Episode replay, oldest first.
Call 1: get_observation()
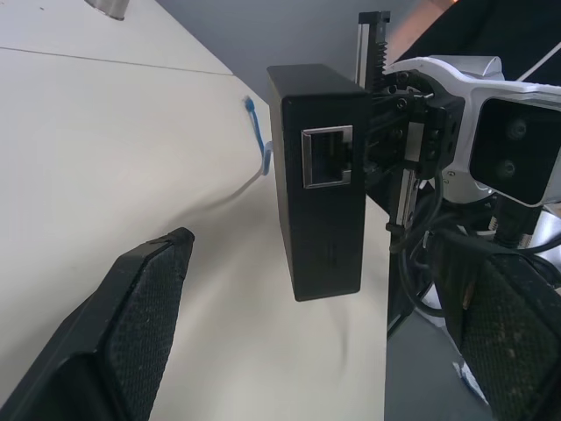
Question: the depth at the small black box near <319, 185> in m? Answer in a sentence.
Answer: Its depth is about 0.106 meters.

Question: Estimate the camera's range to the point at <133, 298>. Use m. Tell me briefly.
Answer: Looks like 0.065 meters.

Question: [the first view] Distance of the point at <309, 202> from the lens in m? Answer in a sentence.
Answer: It's about 0.108 meters away.

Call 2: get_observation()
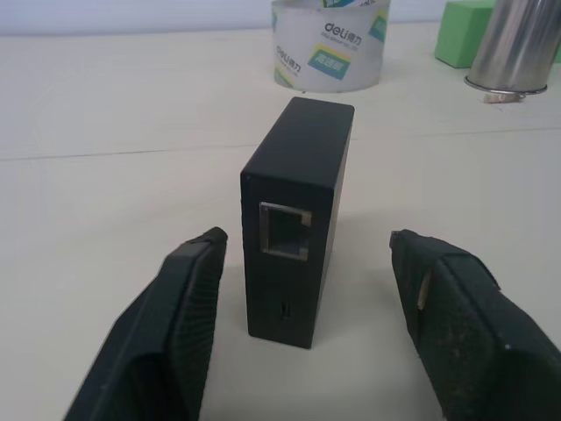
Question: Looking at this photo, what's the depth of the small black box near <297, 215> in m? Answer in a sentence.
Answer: The small black box near <297, 215> sits about 0.081 meters away.

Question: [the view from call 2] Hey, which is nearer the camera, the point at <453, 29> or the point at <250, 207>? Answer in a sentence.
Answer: That would be the point at <250, 207>.

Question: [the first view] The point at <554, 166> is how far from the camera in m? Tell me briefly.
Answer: Maybe 0.132 meters.

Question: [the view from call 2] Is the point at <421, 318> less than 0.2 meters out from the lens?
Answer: Yes

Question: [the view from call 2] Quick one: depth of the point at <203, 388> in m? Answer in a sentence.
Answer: It's about 0.075 meters away.

